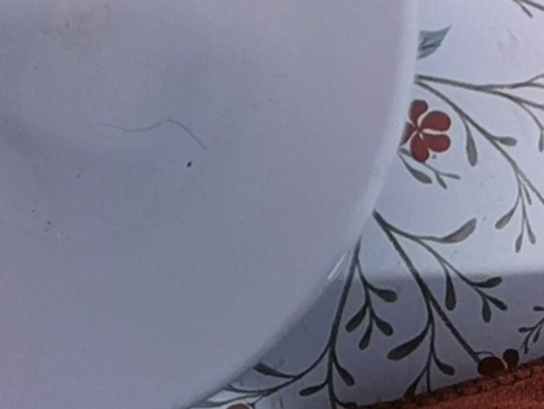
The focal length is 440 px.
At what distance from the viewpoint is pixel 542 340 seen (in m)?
0.111

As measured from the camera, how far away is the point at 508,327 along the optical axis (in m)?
0.112

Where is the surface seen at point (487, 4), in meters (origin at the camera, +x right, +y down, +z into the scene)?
(0.059, -0.056, 0.104)

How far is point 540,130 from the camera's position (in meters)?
0.106

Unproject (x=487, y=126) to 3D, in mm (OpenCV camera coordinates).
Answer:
(57, -21, 107)

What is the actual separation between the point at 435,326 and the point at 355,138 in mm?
55

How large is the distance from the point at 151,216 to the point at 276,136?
3.6 centimetres

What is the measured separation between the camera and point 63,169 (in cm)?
10.5

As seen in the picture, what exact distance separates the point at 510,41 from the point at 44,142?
12.7 centimetres

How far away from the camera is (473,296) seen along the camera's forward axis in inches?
4.38

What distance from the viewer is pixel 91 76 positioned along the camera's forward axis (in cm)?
10.2

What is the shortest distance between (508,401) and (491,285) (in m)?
0.037

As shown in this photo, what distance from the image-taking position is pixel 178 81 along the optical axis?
0.103 metres

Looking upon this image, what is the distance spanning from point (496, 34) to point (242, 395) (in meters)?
0.122

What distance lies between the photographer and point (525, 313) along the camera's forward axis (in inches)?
4.37

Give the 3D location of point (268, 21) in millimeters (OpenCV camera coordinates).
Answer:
(-1, -44, 100)

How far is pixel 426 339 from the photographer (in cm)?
11.3

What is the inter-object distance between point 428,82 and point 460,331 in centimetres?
6.8
